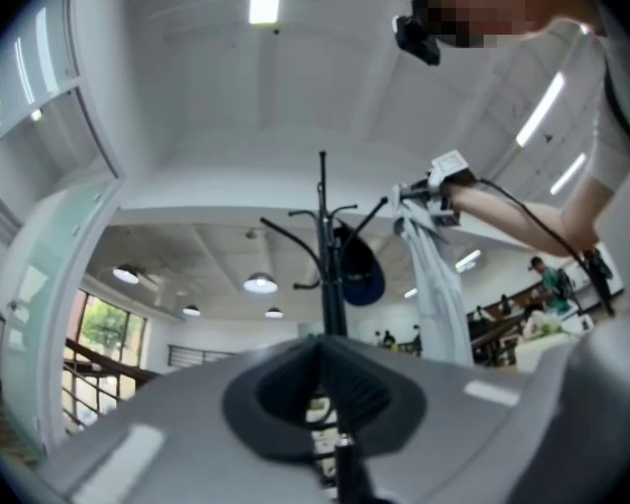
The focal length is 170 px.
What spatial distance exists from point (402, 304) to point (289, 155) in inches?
277.29

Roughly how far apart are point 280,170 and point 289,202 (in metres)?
0.464

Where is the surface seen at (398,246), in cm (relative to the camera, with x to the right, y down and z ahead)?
(212.3, -14.6, 402.9)

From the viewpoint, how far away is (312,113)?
72.84 inches

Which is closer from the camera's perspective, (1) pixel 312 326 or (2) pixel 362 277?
(2) pixel 362 277

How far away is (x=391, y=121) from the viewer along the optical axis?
1917mm

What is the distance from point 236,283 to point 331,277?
539.5cm

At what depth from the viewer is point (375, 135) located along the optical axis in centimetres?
212.6

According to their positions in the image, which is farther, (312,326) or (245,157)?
(312,326)

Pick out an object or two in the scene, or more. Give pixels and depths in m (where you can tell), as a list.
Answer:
- garment (431, 286)
- rack (324, 247): 0.462 m

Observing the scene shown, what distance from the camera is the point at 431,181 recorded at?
0.998 ft

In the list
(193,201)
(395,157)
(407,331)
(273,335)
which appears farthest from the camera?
(407,331)

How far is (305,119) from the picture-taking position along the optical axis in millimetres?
1911

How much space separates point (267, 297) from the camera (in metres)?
5.796

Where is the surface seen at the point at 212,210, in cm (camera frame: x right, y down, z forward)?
(-78.8, -32.1, 116.5)

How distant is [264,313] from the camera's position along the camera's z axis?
556.5 centimetres

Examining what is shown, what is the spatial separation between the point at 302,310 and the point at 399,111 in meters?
6.051

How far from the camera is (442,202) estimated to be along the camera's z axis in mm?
298
